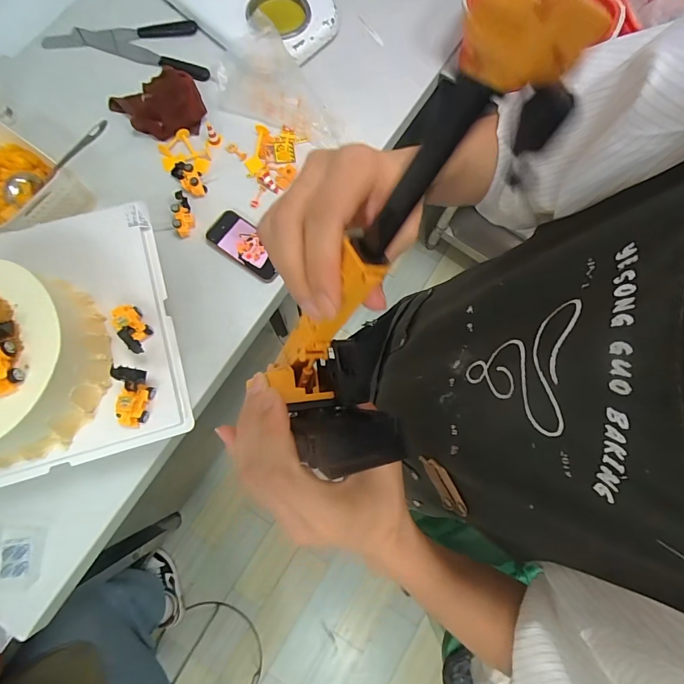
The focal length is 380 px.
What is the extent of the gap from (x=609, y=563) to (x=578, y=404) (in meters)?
0.09

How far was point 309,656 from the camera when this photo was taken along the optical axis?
1.23 meters

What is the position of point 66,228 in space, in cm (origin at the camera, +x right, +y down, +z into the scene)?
(-39.4, -16.2, 55.1)

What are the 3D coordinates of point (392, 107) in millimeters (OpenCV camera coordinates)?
(107, -491, 806)

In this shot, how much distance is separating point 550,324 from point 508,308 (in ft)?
0.17

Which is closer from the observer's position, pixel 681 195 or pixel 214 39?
pixel 681 195

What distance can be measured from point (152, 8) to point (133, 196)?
0.45m

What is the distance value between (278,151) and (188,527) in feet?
3.98

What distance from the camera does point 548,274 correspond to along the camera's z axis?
0.918ft

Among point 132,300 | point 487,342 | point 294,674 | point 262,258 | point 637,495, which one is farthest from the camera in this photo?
point 294,674

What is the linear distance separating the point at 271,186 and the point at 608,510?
2.319 feet

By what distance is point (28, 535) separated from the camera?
1.948 ft

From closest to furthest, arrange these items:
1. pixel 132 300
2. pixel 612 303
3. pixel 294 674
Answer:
pixel 612 303, pixel 132 300, pixel 294 674

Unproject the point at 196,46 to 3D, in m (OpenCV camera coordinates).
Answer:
(-0.302, -0.615, 0.801)

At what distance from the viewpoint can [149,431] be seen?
0.50 meters

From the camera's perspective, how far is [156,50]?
0.79m

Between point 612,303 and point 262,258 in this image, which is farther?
point 262,258

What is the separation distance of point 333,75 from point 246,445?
824mm

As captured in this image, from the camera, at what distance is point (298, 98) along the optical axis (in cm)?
74.6

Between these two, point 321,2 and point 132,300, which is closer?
point 132,300

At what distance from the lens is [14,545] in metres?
0.58

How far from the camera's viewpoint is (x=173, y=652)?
1251 millimetres

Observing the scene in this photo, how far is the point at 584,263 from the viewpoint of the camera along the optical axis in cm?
25.3
